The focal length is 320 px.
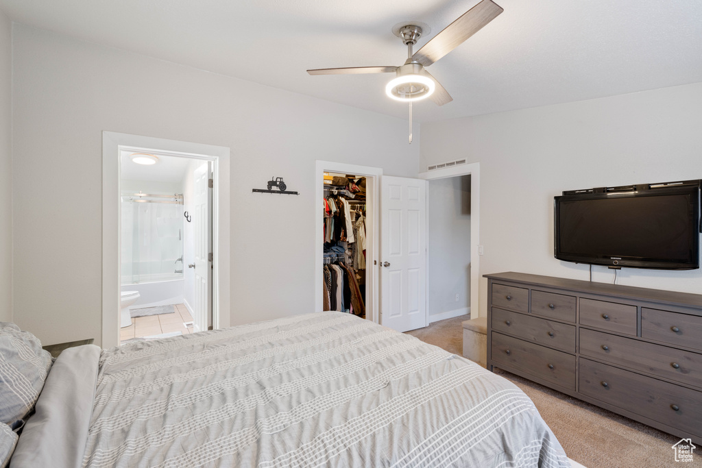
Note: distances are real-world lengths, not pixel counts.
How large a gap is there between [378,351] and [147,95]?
2578 millimetres

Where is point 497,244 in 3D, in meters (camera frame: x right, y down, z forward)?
(1.56, 0.11, 3.41)

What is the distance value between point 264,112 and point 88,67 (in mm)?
1303

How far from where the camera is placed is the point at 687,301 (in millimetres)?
1920

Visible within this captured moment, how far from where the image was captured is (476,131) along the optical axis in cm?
357

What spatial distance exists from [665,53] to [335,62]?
2.16 metres

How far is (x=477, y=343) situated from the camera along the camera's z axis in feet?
10.2

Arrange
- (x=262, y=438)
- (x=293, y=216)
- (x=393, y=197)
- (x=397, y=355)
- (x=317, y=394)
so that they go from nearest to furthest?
(x=262, y=438) < (x=317, y=394) < (x=397, y=355) < (x=293, y=216) < (x=393, y=197)

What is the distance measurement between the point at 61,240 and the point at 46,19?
1.43m

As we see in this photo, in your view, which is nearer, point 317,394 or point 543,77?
point 317,394

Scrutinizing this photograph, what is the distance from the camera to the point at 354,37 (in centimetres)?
209

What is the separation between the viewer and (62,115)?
223cm

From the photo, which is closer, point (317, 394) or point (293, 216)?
point (317, 394)

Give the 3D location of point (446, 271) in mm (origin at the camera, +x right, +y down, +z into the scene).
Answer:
(1366, 538, 4566)

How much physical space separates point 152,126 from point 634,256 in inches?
152

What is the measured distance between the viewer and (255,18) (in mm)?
1937

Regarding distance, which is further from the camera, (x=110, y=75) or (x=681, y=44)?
(x=110, y=75)

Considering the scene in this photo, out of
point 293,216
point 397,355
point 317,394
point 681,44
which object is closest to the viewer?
point 317,394

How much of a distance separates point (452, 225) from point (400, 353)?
3413 mm

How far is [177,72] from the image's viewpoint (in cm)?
262

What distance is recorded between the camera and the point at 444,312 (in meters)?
4.54

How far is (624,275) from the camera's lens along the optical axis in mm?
2559

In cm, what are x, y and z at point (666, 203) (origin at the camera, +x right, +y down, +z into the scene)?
(227, -22, 231)
